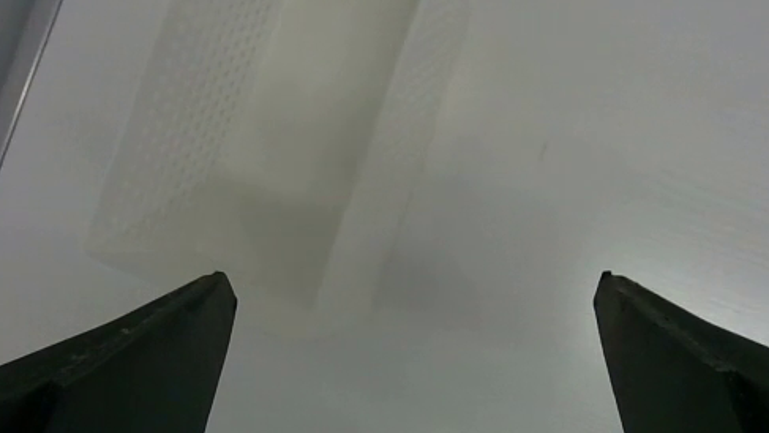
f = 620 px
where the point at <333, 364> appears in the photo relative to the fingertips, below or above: Below.
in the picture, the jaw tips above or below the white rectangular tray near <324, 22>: Below.
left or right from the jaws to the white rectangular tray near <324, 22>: Left.
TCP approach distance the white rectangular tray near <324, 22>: 0.254 m.
